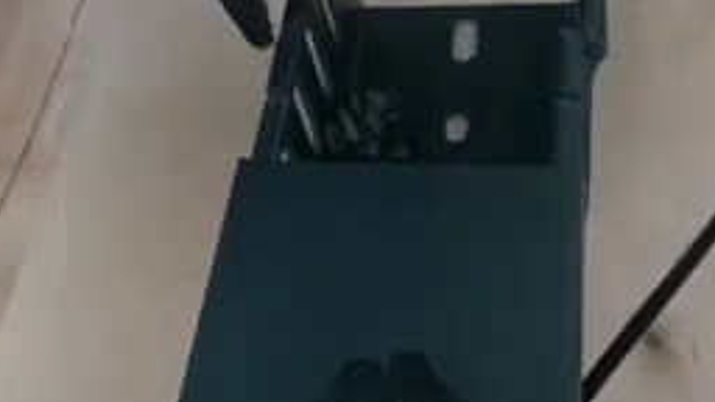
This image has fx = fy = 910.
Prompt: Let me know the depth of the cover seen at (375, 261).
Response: ~12.3 cm

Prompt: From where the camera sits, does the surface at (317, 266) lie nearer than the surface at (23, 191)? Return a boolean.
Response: true

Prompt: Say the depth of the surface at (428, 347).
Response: ~11.5 cm

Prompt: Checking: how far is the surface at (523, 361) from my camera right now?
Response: ~11.2 cm

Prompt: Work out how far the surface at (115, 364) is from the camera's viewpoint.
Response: ~15.6 cm

